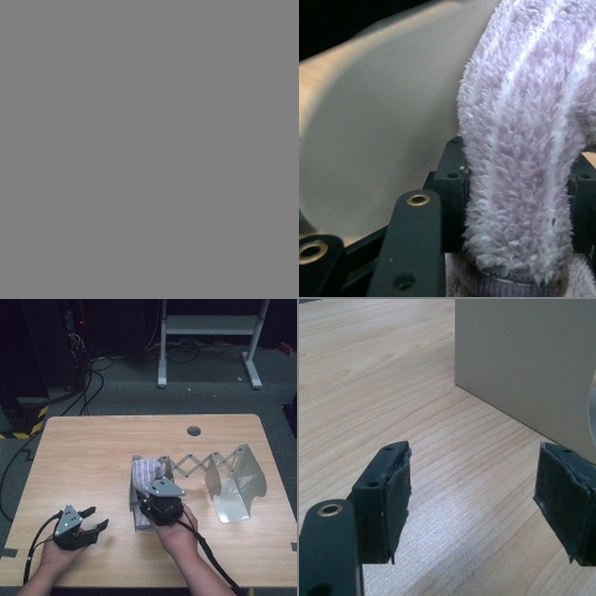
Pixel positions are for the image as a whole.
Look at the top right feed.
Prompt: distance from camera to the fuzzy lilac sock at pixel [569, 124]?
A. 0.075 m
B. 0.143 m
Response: A

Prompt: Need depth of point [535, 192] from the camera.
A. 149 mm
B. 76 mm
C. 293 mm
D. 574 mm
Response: B

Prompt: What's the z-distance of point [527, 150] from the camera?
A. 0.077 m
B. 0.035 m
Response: A

